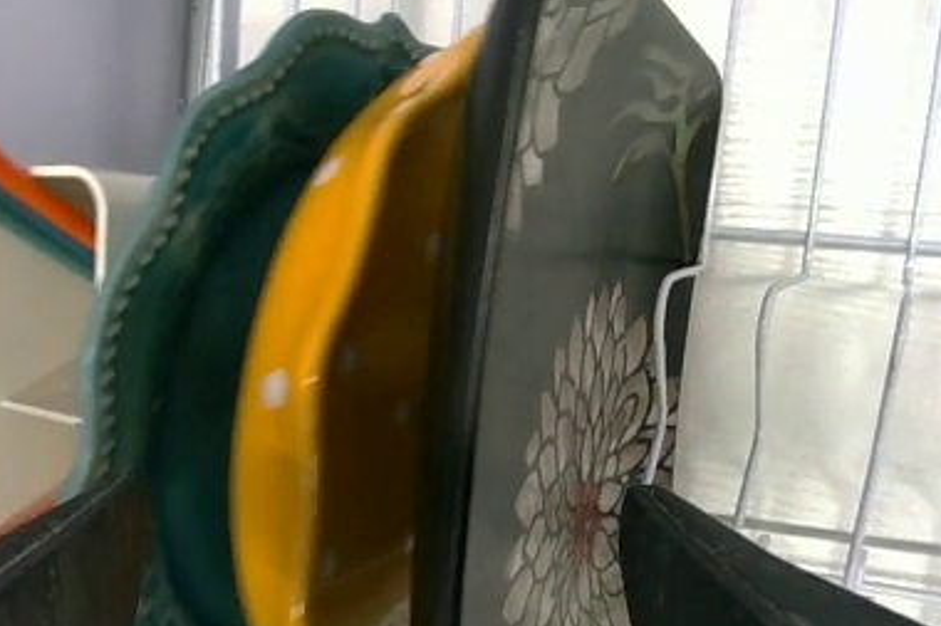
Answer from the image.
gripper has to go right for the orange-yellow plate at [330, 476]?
no
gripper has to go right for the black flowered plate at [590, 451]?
yes
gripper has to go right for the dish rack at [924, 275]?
yes
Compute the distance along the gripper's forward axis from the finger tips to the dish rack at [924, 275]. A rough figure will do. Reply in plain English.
The fingertips would draw level with the dish rack at [924, 275] after a forward move of 15 centimetres.
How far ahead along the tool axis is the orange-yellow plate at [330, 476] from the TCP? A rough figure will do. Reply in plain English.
Depth-wise, along the approach, the orange-yellow plate at [330, 476] lies in front of the fingers by 2 centimetres.
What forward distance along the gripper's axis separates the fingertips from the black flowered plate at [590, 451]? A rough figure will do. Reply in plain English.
The gripper's remaining advance to be level with the black flowered plate at [590, 451] is 4 centimetres.
